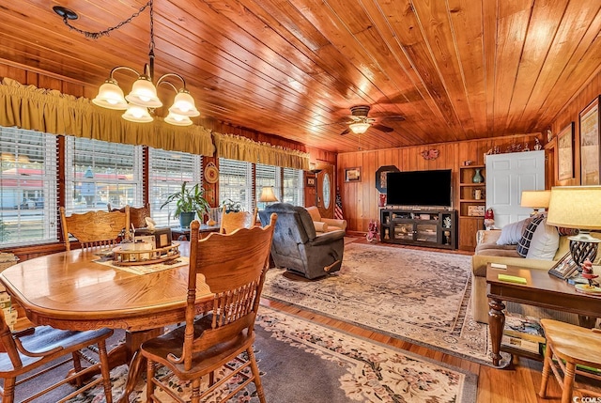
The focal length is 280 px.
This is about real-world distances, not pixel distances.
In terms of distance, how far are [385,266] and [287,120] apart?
286 centimetres

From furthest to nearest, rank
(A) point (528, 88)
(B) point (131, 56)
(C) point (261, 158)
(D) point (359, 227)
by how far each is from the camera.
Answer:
1. (D) point (359, 227)
2. (C) point (261, 158)
3. (A) point (528, 88)
4. (B) point (131, 56)

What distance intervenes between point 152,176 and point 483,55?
403 centimetres

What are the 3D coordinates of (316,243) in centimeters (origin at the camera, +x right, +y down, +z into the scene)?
(22, 55, 366)

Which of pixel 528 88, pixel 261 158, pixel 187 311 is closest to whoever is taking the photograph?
pixel 187 311

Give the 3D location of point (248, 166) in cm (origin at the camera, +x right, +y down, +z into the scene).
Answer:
(-101, -67, 539)

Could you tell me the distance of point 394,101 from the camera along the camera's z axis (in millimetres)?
3609

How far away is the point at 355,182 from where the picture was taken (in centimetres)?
782

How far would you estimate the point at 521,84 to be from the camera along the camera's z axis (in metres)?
3.08

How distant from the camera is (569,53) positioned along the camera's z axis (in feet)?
7.89

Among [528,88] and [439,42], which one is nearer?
[439,42]

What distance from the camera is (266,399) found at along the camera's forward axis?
1605mm

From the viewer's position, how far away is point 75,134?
2949 millimetres

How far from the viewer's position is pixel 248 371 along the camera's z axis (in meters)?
1.88

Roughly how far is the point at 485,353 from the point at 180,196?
3.86m

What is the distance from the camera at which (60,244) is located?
117 inches

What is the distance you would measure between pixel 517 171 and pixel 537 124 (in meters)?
0.90

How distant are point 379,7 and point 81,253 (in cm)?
270

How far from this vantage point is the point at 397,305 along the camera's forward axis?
295 centimetres

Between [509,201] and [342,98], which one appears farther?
[509,201]

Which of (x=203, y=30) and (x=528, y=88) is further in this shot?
(x=528, y=88)

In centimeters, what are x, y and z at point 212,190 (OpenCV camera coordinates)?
(-145, -19, 462)

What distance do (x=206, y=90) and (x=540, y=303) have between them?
3.54 meters
